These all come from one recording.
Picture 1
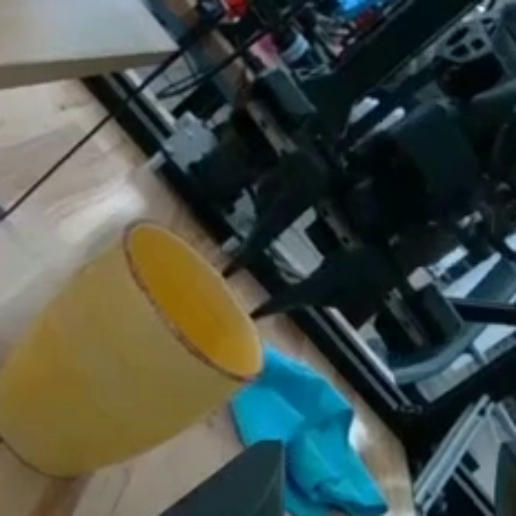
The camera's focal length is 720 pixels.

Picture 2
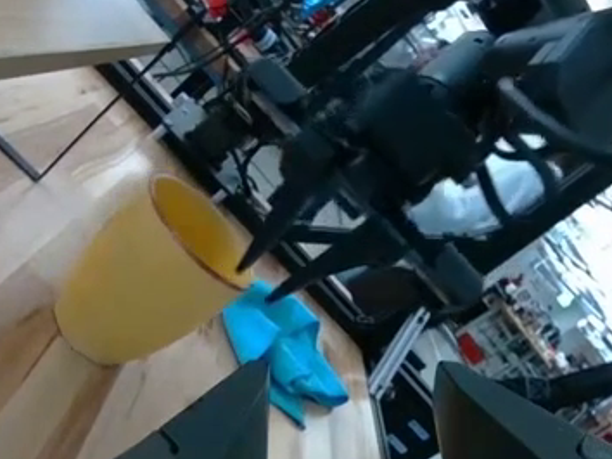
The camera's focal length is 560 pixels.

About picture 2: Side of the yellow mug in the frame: left.
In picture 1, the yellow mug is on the left.
